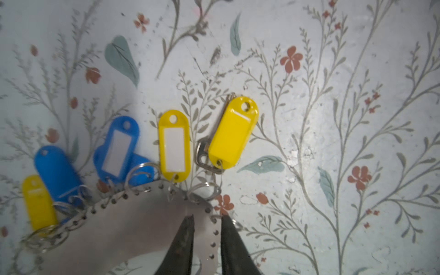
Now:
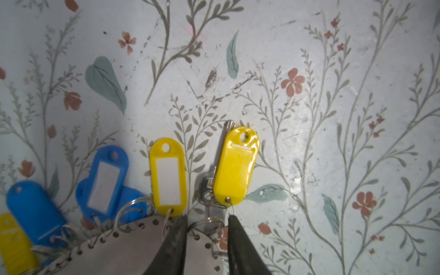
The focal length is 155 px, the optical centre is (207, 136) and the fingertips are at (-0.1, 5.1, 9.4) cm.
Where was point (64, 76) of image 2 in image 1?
[86, 53]
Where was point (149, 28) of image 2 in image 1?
[161, 10]
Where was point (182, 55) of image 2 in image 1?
[190, 34]
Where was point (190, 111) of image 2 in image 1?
[195, 86]
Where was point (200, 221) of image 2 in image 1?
[200, 186]
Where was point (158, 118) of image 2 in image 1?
[167, 91]
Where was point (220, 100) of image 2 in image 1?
[223, 76]
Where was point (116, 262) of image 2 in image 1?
[126, 220]
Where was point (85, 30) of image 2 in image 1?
[106, 12]
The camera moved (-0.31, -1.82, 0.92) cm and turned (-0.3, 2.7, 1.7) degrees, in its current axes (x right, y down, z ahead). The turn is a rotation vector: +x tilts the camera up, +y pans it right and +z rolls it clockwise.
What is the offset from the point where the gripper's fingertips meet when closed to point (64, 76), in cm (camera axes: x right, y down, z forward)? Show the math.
Match in image 1: (86, 53)
Lens distortion: small
Corrected for the turn = (86, 53) rotated by (0.3, -2.7, -1.7) degrees = (71, 53)
Disparity in y = 53 − 76 = -23 px
Pixels from centre = 53 − 136 = -83 px
Depth = (focal length × move down − pixels from centre × move ahead) ÷ disparity = (155 × (-1.82) − (-83) × 0.92) ÷ (-23) = (-282.1 − (-76.36)) ÷ (-23) = -205.74 ÷ (-23) = 8.9 cm
Right of the camera ≈ -8.1 cm
Down from the camera ≈ -3.2 cm
From the fingertips = (right, down, depth) − fingertips = (-8.1, -3.2, 8.9) − (-0.1, 5.1, 9.4) = (-8.0, -8.3, -0.5) cm
Would the fingertips close on that exact spot? no
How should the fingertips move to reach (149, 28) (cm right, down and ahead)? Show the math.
Match in image 1: (161, 10)
Lens distortion: small, but non-square pixels can throw off triangulation
Depth ≈ 9.2 cm
Right of the camera ≈ -3.4 cm
Down from the camera ≈ -6.0 cm
From the fingertips = (right, down, depth) − fingertips = (-3.4, -6.0, 9.2) − (-0.1, 5.1, 9.4) = (-3.3, -11.1, -0.2) cm
Would the fingertips close on that exact spot? no
